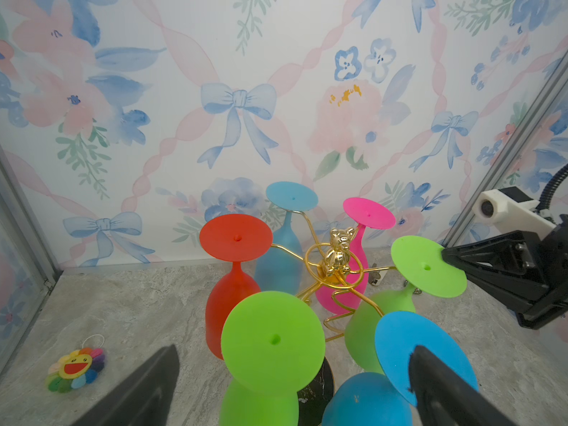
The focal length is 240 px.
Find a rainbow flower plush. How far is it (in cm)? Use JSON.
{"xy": [75, 371], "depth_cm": 37.9}
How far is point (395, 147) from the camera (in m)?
0.634
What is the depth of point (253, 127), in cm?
50.5
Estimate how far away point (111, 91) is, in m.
0.406
